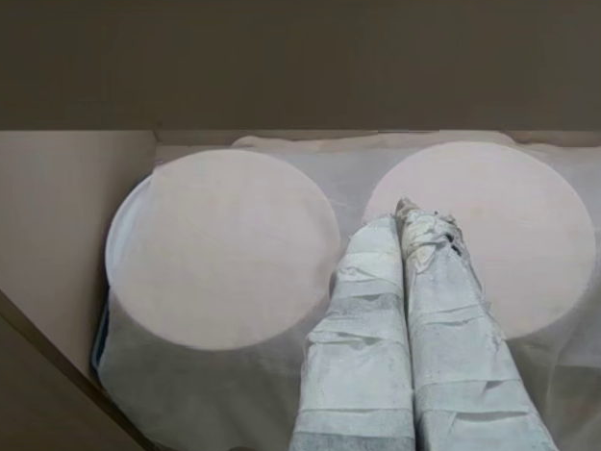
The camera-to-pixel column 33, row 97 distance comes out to 292 millimetres.
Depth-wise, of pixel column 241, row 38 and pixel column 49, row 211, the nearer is pixel column 241, row 38.
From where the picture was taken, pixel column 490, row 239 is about 609 millimetres away.
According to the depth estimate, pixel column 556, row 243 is 598 millimetres from the camera.
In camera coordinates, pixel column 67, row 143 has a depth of 579 millimetres.
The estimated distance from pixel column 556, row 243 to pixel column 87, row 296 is 465 millimetres.
